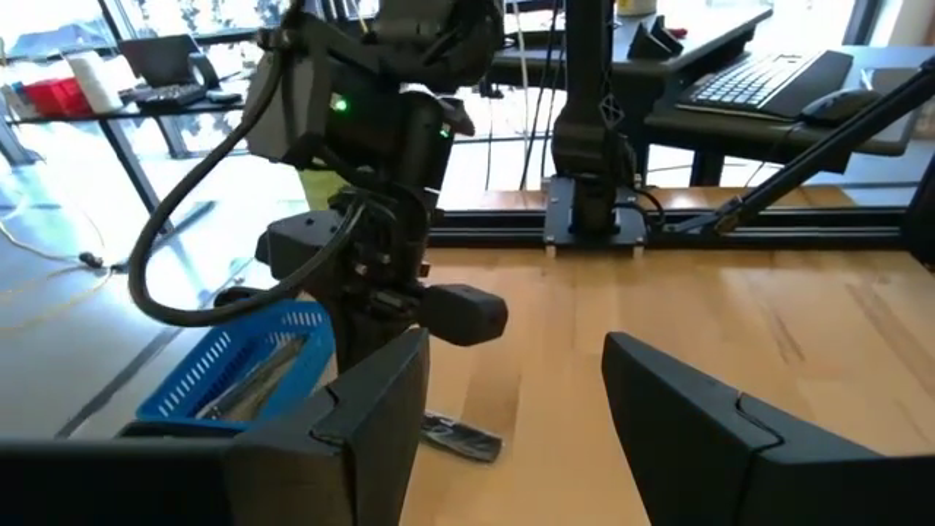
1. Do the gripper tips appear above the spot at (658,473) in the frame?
Yes.
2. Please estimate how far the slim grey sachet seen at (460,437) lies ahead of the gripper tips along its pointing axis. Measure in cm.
Approximately 22.2 cm.
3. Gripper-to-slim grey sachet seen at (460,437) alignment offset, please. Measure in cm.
Left 2.0 cm / down 21.0 cm.
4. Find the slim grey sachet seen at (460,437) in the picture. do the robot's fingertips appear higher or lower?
Higher.
